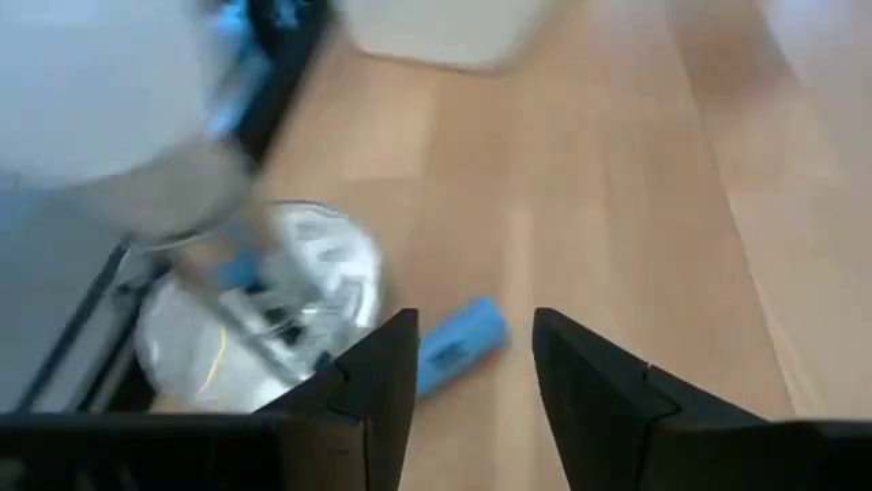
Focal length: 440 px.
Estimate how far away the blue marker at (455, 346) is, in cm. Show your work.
True span ≈ 2.0 cm
Opposite edges: (439, 323), (471, 368)
Span in pixels = √((471 − 439)² + (368 − 323)²) = 55 px
Depth = focal length × true span ÷ span in pixels = 440 × 2.0 ÷ 55 = 16.0 cm
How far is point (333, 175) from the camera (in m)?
0.24
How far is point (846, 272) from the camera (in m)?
0.16
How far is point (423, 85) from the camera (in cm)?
27.8
